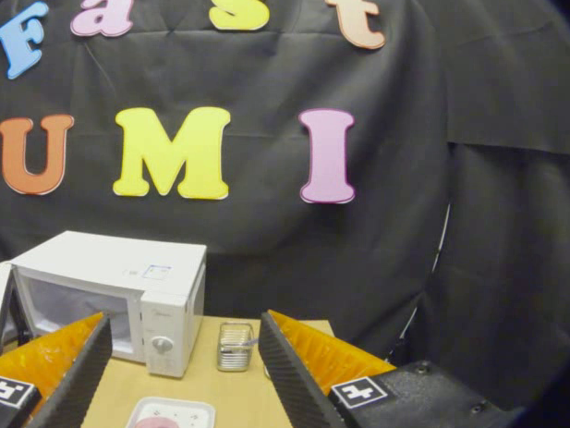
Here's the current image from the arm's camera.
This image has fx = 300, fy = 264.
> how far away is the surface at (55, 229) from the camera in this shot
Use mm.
715 mm
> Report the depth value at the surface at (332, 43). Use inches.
30.6 in
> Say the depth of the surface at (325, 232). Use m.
0.887 m
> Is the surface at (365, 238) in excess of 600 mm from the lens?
Yes
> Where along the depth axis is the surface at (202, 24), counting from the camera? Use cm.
70.4 cm
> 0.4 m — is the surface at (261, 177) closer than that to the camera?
No
